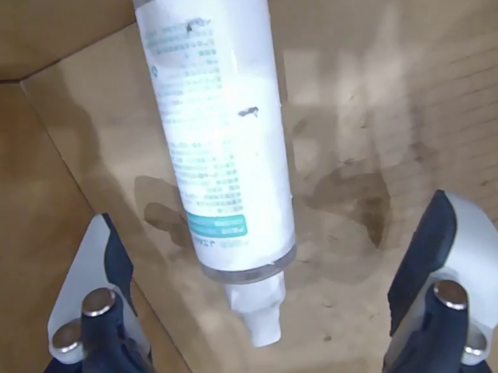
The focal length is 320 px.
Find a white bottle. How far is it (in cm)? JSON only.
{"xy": [213, 118], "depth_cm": 9.8}
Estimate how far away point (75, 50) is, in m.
0.122
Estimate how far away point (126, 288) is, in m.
0.099
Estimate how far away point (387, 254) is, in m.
0.152
